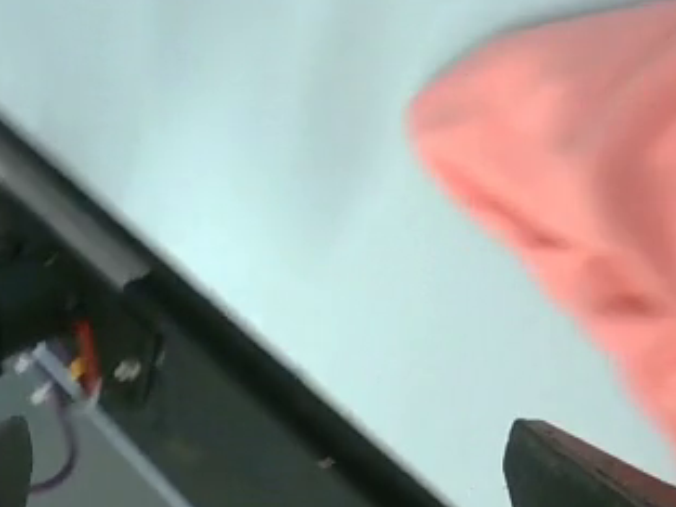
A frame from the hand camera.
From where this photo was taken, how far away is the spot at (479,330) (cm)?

I'd say 39.1 centimeters.

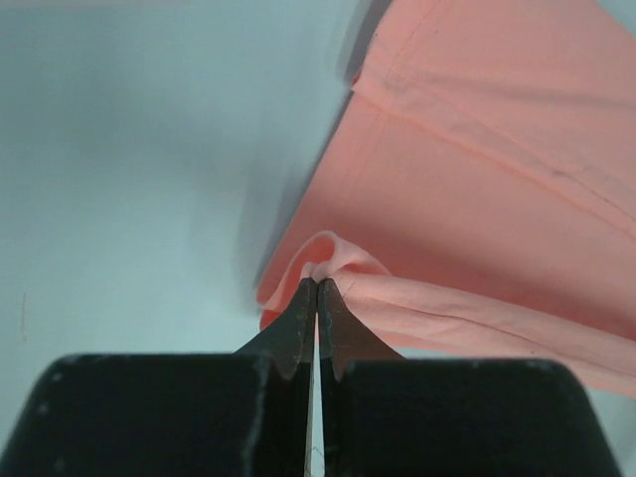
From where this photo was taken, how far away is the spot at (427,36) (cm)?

I'd say 19.3 centimeters.

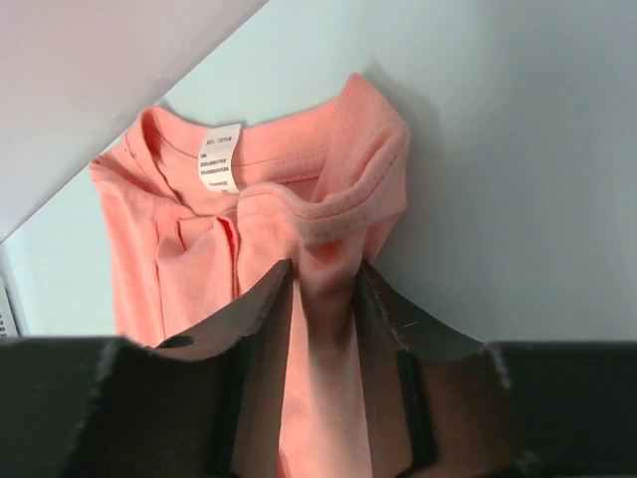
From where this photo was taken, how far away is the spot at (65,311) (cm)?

I'd say 39.2 centimeters.

